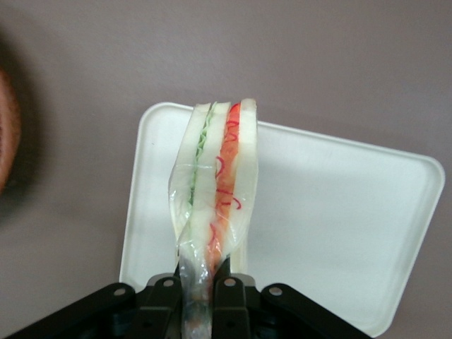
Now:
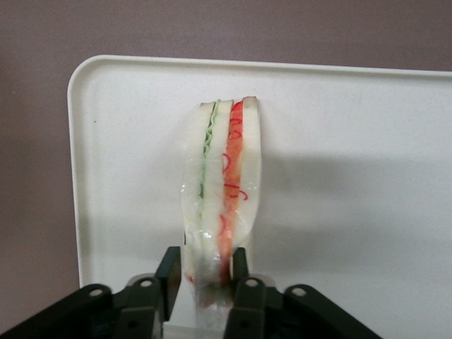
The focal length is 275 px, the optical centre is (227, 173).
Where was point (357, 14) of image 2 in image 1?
[334, 102]
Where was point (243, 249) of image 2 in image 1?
on the gripper
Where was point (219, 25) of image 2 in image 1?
[249, 94]
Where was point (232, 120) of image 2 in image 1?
moved
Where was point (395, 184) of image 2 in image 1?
[344, 208]
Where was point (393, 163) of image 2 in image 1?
[345, 195]
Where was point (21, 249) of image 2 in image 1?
[75, 229]
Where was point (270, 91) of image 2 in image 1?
[276, 141]
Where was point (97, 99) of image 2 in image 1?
[157, 129]
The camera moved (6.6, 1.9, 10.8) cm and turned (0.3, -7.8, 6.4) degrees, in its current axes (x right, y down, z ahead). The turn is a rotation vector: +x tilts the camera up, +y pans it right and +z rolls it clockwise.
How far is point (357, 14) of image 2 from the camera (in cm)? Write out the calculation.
In image 1: (334, 102)
Lens distortion: small
Corrected for the turn = (334, 102) rotated by (-0.3, 7.8, -6.4) degrees = (370, 85)
Disparity in y = 85 − 14 = 71 px
Pixels from centre = 85 − 173 = -88 px
Depth = (focal length × move down − pixels from centre × move ahead) / disparity = (275 × 1.9 − (-88) × 10.8) / 71 = (522.5 − (-950.4)) / 71 = 1472.9 / 71 = 20.7 cm
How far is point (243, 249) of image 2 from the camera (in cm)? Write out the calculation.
In image 1: it moves with the camera, so can't triangulate
Depth by eye ≈ 15.2 cm
